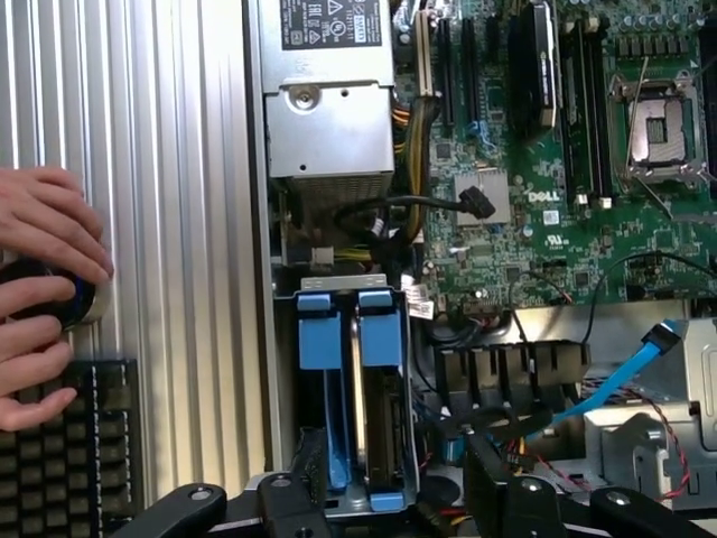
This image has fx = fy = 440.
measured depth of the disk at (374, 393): 23.4 cm
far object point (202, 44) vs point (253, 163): Point (202, 44)
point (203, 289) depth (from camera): 38.7 cm
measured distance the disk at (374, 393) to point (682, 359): 21.5 cm
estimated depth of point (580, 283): 37.1 cm
